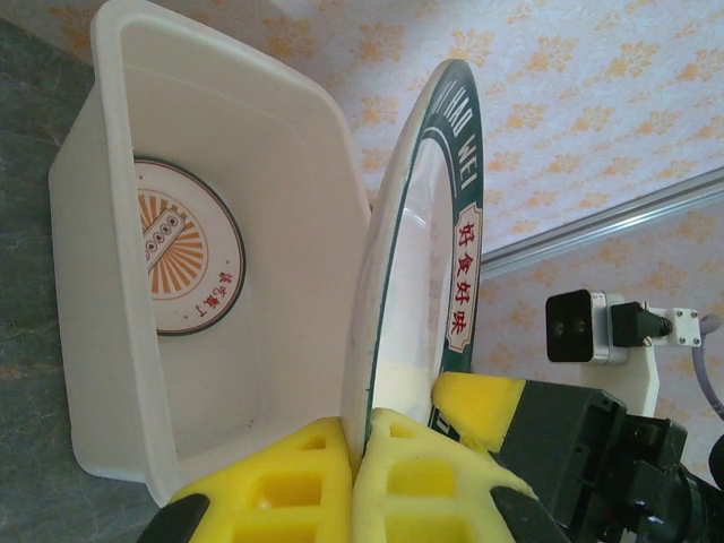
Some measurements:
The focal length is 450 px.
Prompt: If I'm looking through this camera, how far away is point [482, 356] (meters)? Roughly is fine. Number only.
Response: 0.91

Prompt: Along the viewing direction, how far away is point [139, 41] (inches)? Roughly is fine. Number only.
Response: 11

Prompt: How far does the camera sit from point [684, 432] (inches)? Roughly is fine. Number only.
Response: 8

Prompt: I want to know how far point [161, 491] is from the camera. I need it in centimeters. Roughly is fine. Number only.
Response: 21

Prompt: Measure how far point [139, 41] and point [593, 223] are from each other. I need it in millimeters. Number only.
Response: 773

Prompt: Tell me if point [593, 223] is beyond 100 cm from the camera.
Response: No.

